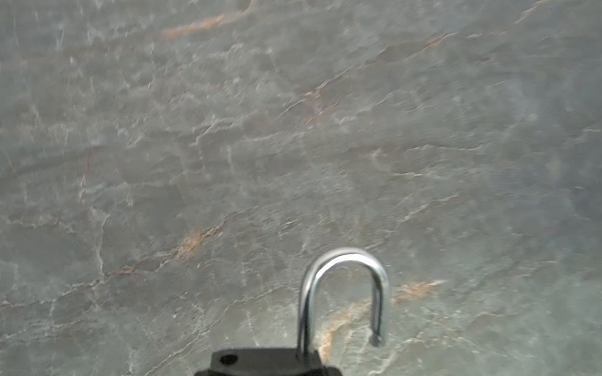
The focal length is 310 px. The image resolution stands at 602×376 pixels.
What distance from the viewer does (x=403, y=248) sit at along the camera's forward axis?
24.6cm

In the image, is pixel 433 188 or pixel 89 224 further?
pixel 433 188

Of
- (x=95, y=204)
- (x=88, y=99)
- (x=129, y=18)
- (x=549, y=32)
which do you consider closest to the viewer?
(x=95, y=204)

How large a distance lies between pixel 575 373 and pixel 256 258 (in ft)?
0.793

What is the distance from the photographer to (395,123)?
0.278 m

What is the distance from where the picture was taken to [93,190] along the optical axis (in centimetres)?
20.8

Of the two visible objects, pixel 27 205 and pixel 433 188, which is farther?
pixel 433 188

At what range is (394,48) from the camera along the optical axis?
11.92 inches

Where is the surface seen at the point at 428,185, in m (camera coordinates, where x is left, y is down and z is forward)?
(-0.099, -0.001, 0.267)

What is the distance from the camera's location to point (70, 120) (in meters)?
0.220

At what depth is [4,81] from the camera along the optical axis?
0.218 m

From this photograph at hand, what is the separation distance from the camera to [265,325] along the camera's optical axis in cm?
20.7

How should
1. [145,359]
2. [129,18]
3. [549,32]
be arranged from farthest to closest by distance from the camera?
1. [549,32]
2. [129,18]
3. [145,359]

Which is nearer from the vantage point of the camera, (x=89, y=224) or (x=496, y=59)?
(x=89, y=224)

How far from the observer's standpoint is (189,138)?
236 mm

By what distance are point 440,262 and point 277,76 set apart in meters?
0.188

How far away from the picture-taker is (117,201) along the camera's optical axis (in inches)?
8.26

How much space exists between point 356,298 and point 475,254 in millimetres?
101

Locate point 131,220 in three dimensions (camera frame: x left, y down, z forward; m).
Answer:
(0.121, 0.022, 0.208)

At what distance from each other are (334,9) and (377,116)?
105mm

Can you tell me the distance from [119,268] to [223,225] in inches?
3.00

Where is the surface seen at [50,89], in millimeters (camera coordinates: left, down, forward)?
(194, -72, 224)

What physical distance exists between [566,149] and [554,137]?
14 mm
